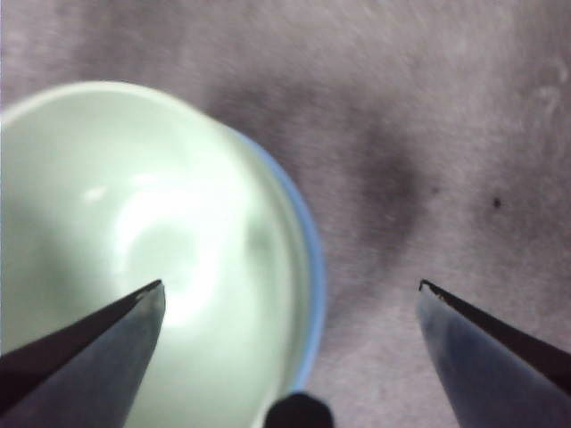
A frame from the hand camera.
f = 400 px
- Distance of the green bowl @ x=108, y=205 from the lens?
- 18.6 centimeters
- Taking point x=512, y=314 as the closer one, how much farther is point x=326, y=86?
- 3.5 centimeters
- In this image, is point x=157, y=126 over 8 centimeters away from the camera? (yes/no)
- yes
